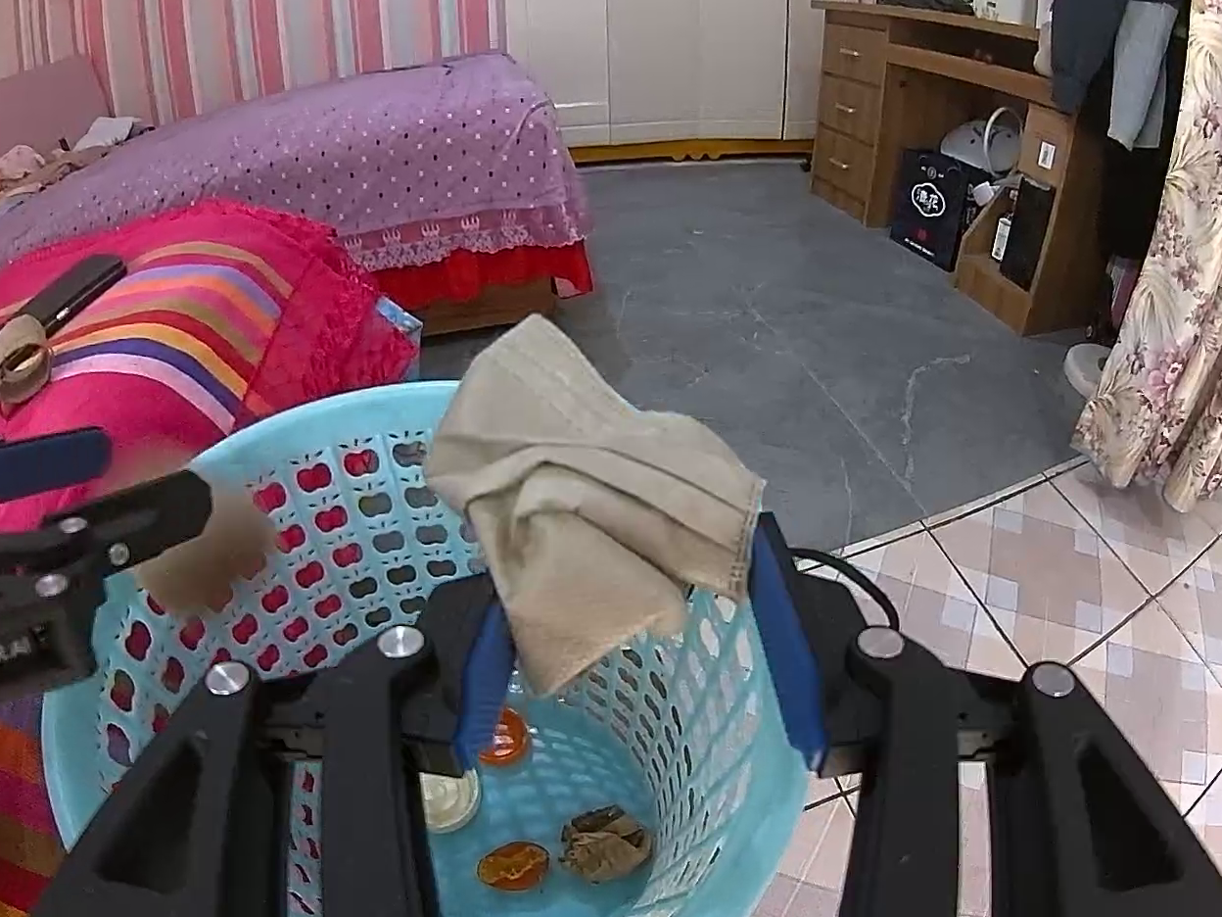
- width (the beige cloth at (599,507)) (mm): 49
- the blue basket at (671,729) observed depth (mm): 242
